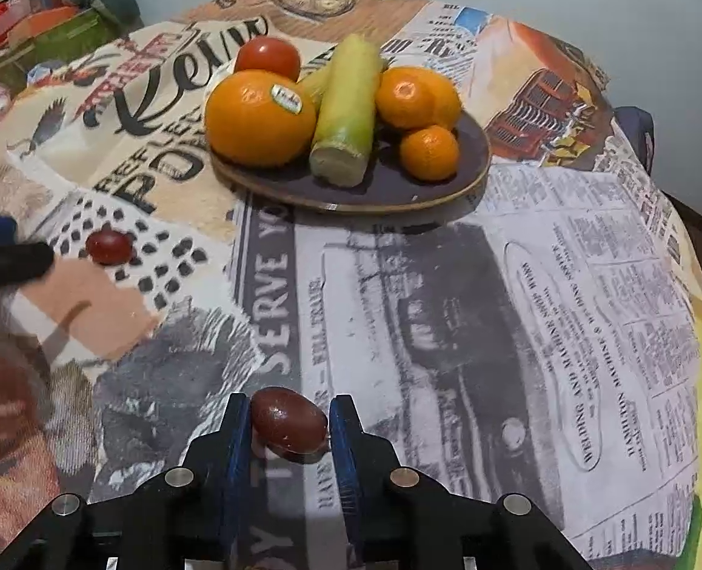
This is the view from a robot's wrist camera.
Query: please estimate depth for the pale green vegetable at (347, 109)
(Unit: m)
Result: It's 0.200 m away.
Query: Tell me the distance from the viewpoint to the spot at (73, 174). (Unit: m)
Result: It's 0.225 m away.
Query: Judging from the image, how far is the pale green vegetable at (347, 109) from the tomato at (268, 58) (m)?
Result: Straight line: 0.076 m.
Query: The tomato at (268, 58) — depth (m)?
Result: Close to 0.217 m.
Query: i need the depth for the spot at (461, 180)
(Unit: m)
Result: Approximately 0.215 m.
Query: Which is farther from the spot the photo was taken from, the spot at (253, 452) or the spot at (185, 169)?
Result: The spot at (185, 169), it's more distant.
